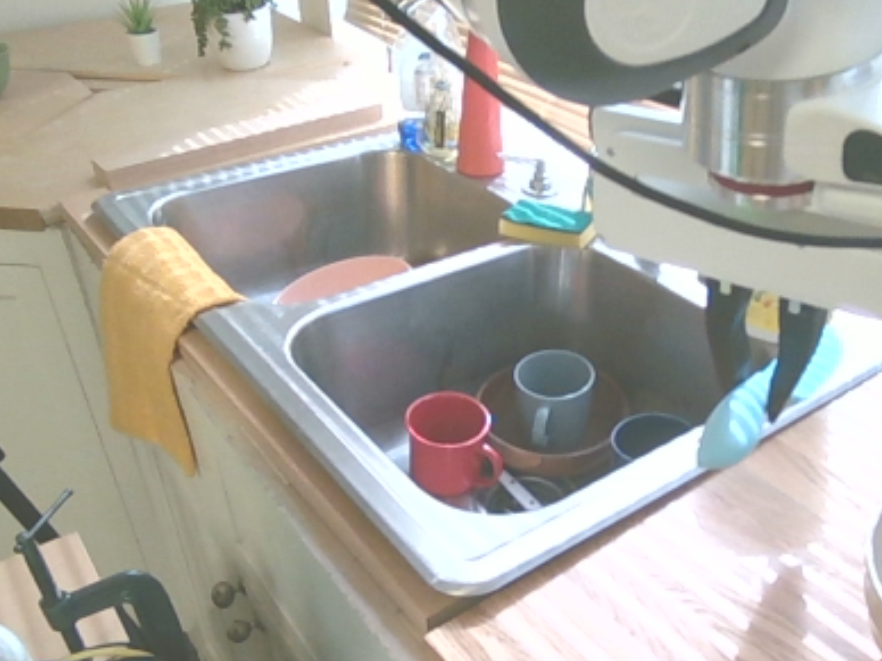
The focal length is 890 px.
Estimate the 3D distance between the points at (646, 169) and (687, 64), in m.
0.140
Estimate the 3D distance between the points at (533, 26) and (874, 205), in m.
0.178
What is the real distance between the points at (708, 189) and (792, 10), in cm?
11.4
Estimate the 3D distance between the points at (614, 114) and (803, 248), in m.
0.121
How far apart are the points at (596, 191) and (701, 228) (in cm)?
6.4
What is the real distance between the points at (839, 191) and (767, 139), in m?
0.040
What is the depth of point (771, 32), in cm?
34.6
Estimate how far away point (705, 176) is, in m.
0.440
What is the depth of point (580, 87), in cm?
32.4
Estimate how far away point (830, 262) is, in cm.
42.2
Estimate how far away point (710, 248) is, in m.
0.462
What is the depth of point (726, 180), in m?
0.416
